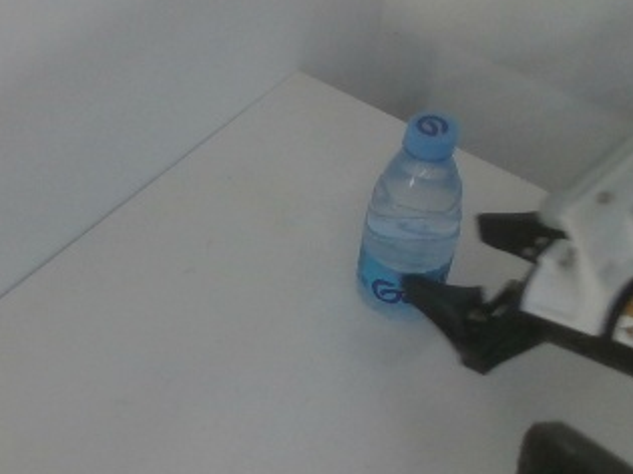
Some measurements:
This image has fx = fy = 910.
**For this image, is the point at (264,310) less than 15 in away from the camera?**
No

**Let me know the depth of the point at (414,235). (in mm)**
606 mm

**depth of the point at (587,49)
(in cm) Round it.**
85 cm

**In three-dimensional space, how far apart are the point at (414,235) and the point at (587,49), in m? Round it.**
0.34 m

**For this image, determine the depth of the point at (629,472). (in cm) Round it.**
11 cm

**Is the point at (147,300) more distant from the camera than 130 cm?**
No

